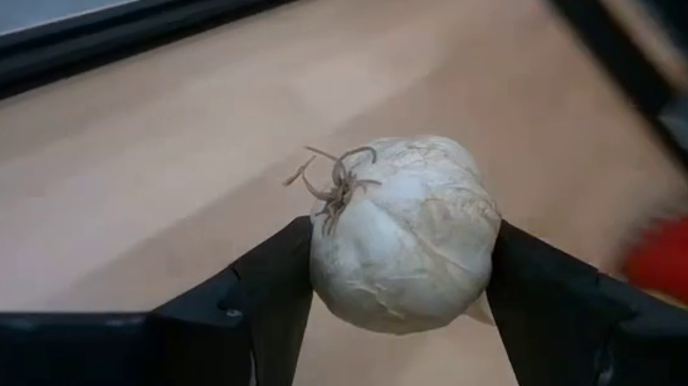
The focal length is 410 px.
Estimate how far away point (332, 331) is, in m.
0.217
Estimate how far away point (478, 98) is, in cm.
33.2
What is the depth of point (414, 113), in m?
0.297
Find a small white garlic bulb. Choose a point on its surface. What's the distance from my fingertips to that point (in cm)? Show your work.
Where the fingertips would meet: pixel (388, 237), depth ~ 11.0 cm
Small white garlic bulb: pixel (406, 218), depth ~ 8.1 cm
Forward = object depth - fingertip depth = 8.1 - 11.0 = -2.9 cm
Right of the fingertips ~ 0.1 cm
Down from the fingertips ~ -0.9 cm
Total distance = sqrt(forward**2 + right**2 + down**2) = sqrt((-2.9)**2 + 0.1**2 + (-0.9)**2) = 3.0 cm
